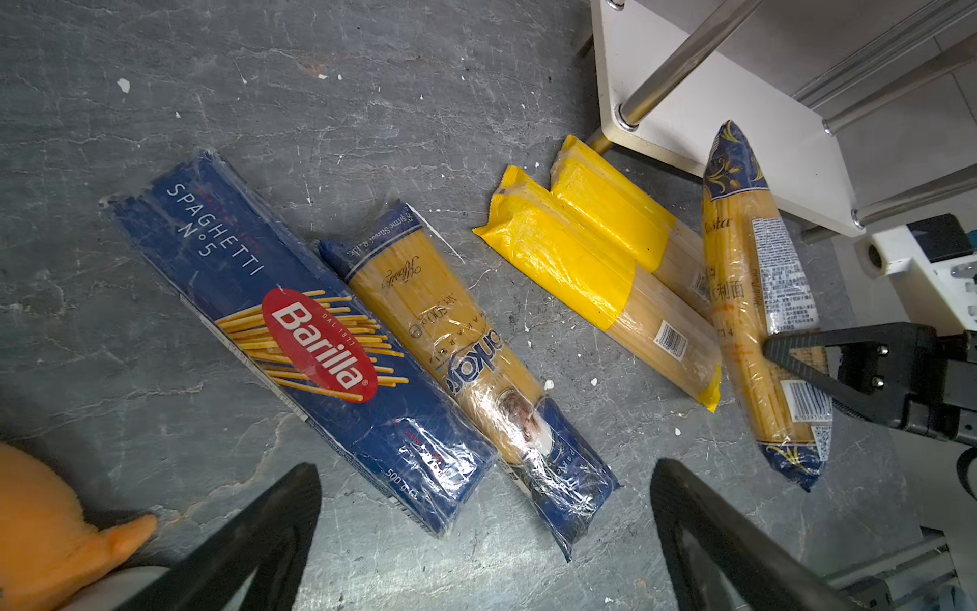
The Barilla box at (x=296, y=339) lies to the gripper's left.
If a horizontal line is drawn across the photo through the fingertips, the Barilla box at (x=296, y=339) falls above it.
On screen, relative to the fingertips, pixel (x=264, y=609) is lower.
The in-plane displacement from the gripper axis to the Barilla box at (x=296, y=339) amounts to 11.0 centimeters to the left and 2.6 centimeters down.
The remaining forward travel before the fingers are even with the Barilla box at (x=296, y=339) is 10.6 centimeters.
